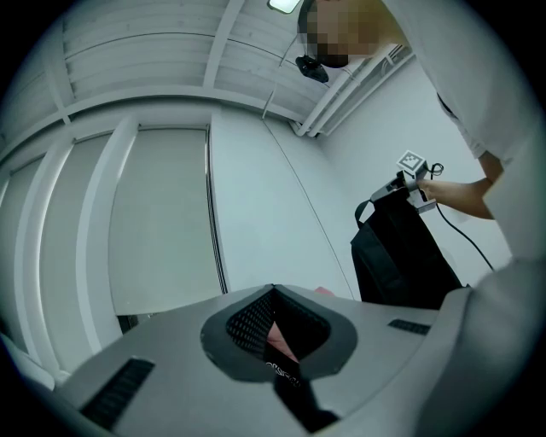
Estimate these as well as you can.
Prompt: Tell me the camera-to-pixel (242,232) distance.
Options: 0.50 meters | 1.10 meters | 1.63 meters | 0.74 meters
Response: 0.74 meters

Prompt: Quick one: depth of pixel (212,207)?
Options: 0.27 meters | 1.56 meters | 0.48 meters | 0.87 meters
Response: 0.87 meters

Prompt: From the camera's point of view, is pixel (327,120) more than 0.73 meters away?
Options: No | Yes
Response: Yes

